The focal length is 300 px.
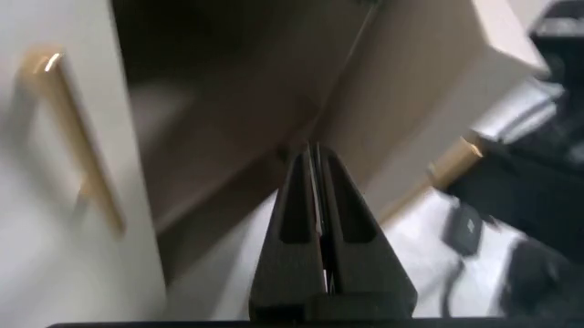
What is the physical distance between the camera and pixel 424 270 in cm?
72.4
